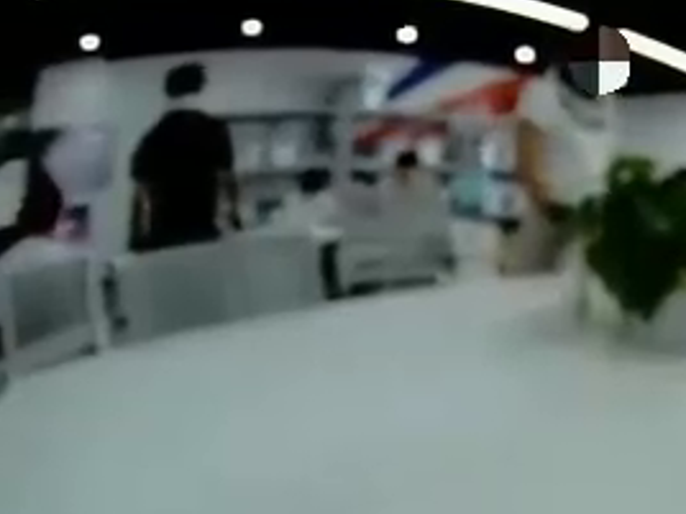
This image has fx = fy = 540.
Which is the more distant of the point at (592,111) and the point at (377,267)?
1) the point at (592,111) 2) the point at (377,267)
2
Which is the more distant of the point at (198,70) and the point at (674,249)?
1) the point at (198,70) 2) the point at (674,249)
1
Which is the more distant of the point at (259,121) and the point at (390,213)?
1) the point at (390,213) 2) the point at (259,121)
2
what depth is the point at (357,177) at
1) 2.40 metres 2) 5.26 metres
2
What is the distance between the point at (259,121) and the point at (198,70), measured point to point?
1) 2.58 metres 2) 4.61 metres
1
